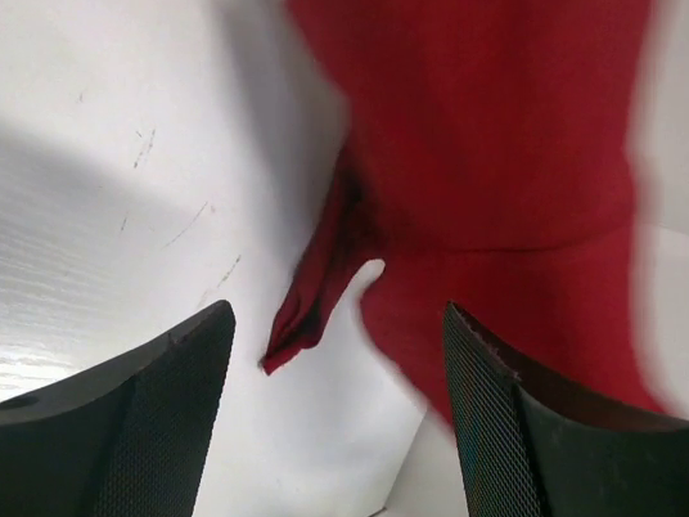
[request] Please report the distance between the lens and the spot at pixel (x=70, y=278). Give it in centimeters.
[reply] 22.8
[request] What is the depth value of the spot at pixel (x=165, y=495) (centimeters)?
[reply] 9.9
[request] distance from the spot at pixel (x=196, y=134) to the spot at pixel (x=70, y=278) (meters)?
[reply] 0.092
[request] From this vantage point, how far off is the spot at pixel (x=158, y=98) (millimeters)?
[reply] 232
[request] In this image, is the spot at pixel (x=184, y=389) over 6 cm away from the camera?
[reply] yes
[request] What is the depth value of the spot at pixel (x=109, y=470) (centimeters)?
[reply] 7.7
